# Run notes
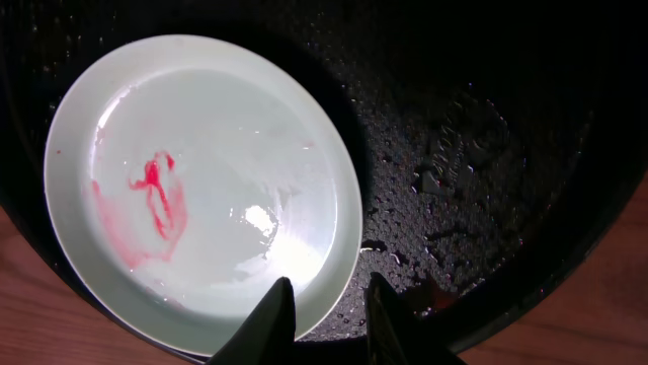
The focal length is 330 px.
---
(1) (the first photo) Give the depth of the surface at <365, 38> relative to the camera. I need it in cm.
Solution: 16.1 cm.
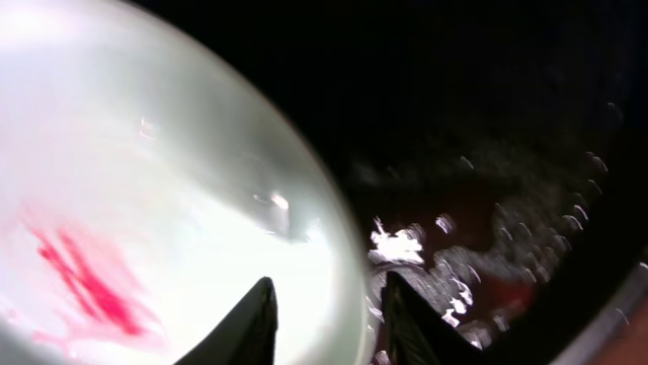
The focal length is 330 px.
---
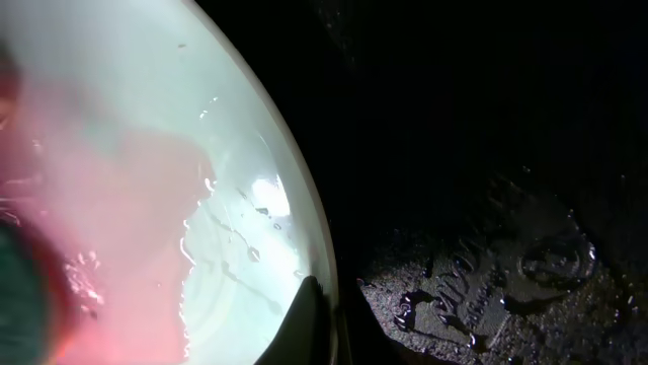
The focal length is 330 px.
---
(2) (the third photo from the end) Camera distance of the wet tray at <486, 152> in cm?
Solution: Roughly 16.5 cm.
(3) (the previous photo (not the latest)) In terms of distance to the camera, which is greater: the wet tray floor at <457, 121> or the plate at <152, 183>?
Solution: Looks like the plate.
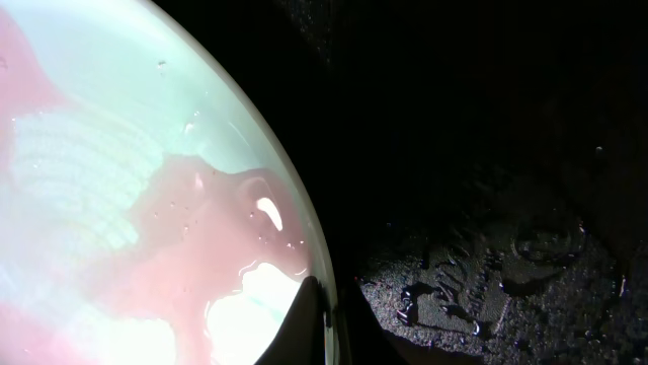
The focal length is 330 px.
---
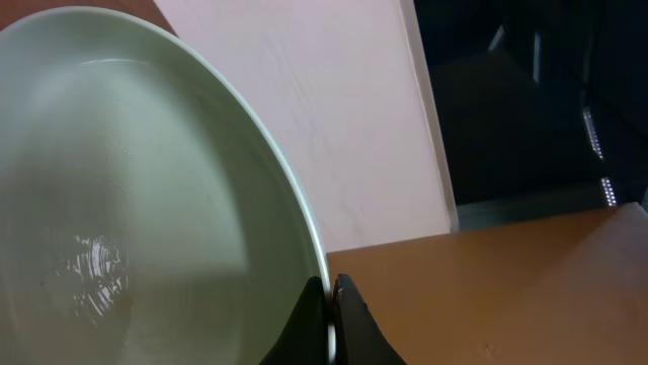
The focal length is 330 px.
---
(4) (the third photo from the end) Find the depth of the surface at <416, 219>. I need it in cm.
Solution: Depth: 9.0 cm.
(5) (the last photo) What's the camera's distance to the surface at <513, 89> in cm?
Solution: It's 79.8 cm away.
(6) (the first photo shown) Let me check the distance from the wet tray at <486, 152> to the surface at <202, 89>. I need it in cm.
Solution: Approximately 15.3 cm.
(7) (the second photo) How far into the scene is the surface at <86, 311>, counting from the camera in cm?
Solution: It's 15.2 cm away.
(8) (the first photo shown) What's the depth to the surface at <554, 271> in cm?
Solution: 16.3 cm from the camera.
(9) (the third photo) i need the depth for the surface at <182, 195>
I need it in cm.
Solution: The surface at <182, 195> sits about 10.7 cm away.
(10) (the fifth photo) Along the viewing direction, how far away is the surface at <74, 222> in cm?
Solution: It's roughly 13.0 cm from the lens.
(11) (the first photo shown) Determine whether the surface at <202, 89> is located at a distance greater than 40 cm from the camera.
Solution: No.
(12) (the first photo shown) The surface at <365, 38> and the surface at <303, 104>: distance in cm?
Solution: It's about 4.4 cm.
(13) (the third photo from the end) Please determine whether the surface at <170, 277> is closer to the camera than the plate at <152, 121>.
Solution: No.
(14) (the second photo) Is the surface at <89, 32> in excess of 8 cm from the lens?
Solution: Yes.
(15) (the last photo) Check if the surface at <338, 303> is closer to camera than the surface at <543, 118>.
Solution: Yes.
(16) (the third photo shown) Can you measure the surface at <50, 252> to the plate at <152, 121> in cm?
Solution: Around 7.3 cm.
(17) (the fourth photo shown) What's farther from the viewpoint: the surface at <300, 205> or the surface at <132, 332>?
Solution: That's the surface at <132, 332>.
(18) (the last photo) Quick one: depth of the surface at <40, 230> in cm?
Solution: Estimated at 13.1 cm.
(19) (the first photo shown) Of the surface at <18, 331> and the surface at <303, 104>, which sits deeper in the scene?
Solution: The surface at <18, 331> is further away.
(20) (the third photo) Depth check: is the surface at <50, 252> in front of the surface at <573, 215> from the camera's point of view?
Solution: No.
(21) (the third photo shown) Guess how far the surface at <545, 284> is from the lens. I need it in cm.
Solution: 8.8 cm from the camera.
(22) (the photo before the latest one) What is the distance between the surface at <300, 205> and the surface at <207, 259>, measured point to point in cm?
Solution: Roughly 4.0 cm.
